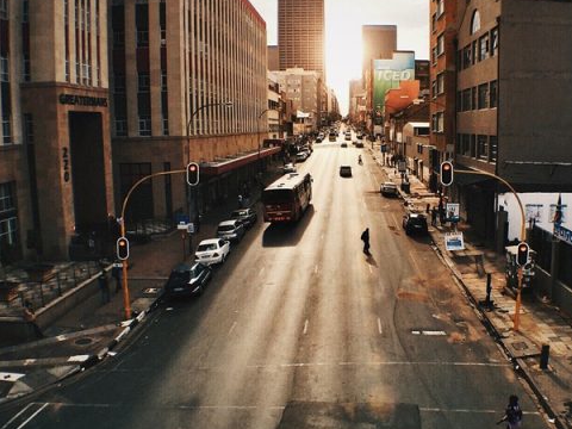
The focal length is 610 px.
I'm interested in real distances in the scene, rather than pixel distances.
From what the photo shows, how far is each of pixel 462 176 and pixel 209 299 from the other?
23112 millimetres

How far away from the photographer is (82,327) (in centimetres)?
2918

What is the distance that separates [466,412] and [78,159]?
3927 centimetres

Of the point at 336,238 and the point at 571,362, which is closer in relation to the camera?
the point at 571,362

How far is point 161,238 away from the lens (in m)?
48.9

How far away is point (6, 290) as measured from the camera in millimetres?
31032

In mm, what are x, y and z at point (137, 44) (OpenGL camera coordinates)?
(-13031, 15101, -56326)

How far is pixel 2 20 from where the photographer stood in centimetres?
4036

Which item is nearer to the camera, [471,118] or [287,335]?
[287,335]

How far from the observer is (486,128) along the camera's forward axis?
141ft

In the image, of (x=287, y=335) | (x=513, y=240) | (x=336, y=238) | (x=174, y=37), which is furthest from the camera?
(x=174, y=37)

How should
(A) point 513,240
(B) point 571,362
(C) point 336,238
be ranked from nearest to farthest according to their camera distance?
1. (B) point 571,362
2. (A) point 513,240
3. (C) point 336,238

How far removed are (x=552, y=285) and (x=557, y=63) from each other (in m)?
17.5

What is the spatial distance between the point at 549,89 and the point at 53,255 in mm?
35100

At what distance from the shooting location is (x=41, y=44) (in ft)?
137

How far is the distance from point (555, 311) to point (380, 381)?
11.7 metres

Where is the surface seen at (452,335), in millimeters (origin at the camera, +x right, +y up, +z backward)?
(7193, -5252, -25621)

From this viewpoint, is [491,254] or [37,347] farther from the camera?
[491,254]

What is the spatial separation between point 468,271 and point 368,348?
14.5 metres

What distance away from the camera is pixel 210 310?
30685 millimetres

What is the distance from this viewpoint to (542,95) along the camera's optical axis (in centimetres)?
3923

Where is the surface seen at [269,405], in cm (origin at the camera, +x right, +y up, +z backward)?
(-49, -613, -1959)

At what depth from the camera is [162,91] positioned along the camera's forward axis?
56.0 meters
